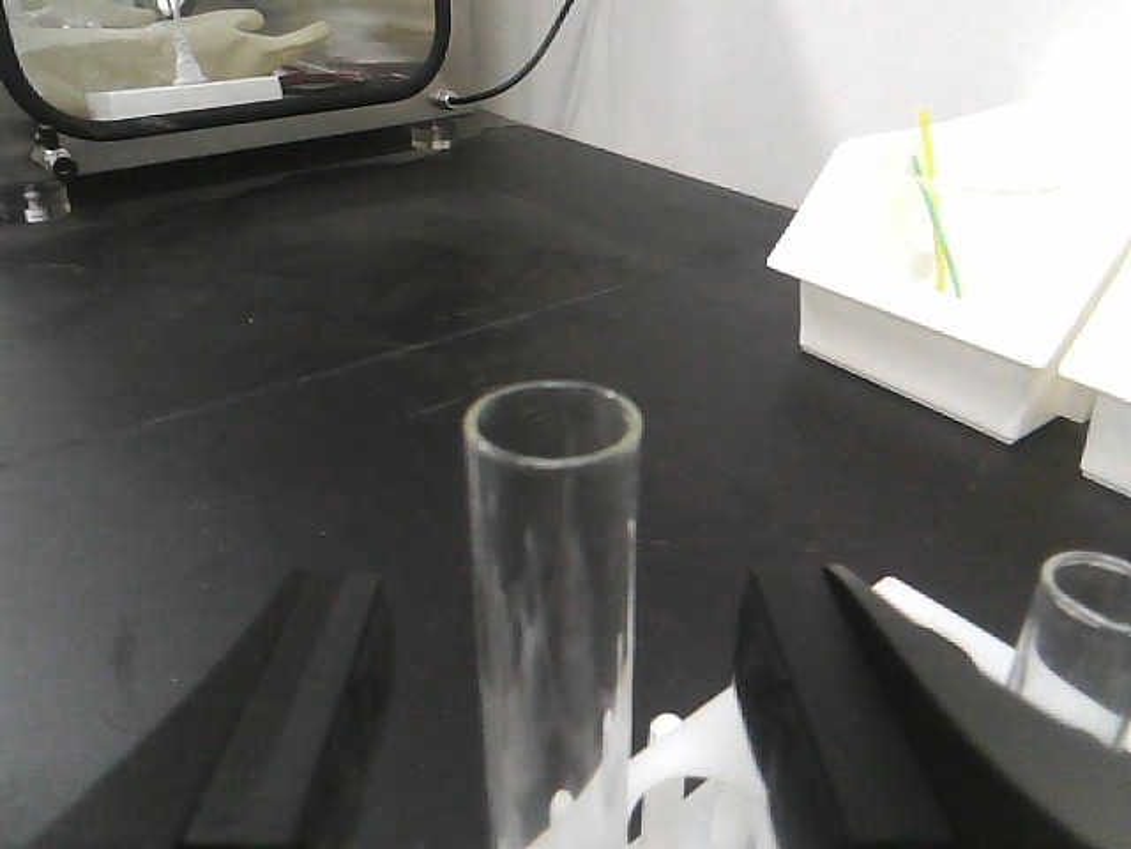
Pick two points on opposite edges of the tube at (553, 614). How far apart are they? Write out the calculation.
True span ~ 2.2 cm
Opposite edges: (474, 614), (633, 614)
Span in pixels = 633 - 474 = 159 px
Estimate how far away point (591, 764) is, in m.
0.129
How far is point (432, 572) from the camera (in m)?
0.359
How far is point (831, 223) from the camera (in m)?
0.477
